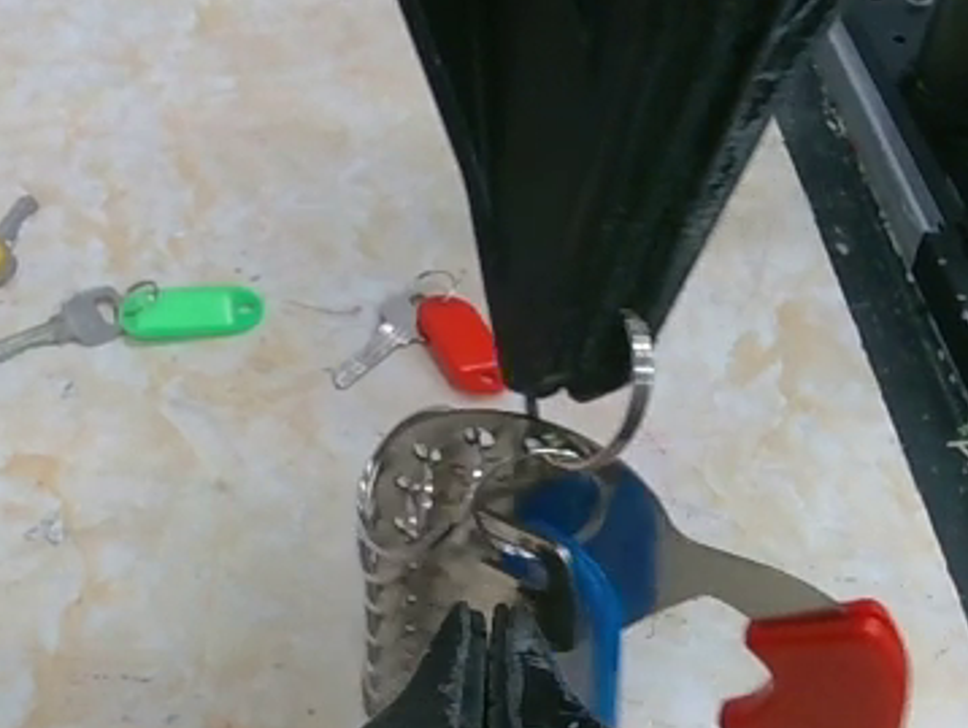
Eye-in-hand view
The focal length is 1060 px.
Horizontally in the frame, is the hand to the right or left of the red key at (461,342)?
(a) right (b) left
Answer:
(a)
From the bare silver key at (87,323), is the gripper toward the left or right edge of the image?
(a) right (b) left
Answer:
(a)
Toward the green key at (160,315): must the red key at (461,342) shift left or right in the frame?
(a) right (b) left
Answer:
(b)
